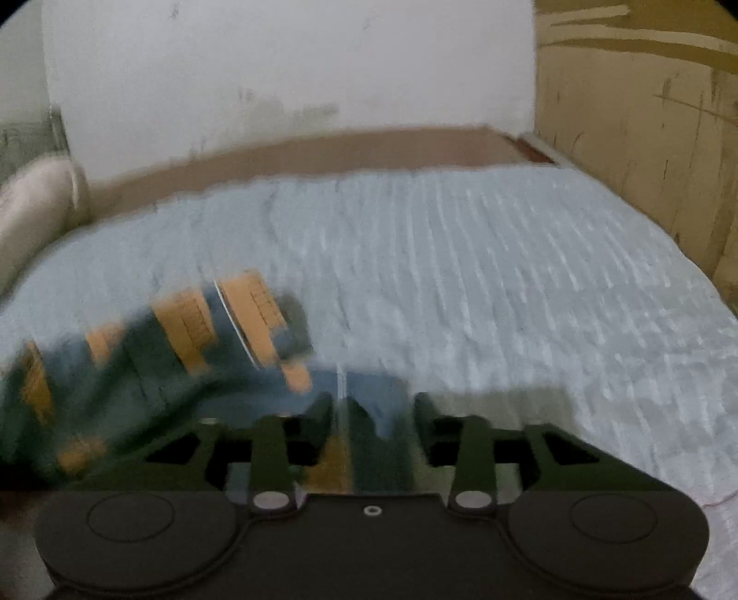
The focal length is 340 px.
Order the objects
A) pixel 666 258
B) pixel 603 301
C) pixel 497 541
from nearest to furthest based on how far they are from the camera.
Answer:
pixel 497 541, pixel 603 301, pixel 666 258

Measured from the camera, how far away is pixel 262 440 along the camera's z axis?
79 millimetres

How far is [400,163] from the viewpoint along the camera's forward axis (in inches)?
29.22

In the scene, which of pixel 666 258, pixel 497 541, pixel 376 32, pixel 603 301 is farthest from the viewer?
pixel 376 32

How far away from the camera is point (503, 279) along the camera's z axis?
0.898 ft

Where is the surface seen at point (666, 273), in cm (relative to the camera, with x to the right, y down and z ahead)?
(28.8, -4.4, 24.7)

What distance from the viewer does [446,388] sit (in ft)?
0.655

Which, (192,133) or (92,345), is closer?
(92,345)

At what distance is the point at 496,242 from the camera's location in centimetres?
31.3

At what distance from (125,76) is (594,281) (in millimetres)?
1782

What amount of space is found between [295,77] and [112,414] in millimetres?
1259

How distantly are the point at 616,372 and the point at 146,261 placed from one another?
0.513m

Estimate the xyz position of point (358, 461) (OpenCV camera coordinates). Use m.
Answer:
(-0.007, 0.067, 0.151)

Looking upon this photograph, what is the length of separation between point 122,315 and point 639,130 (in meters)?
0.890

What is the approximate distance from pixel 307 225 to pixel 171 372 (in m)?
0.225

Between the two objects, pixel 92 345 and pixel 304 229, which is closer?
pixel 92 345

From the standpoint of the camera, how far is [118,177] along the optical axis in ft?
4.146

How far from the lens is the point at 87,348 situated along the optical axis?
218 millimetres

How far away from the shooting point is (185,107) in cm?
107.0

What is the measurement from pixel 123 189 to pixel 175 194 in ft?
1.779

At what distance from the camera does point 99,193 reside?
1.155 metres

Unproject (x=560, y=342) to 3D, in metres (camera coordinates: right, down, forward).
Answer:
(0.127, 0.017, 0.212)

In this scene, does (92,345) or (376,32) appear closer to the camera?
(92,345)
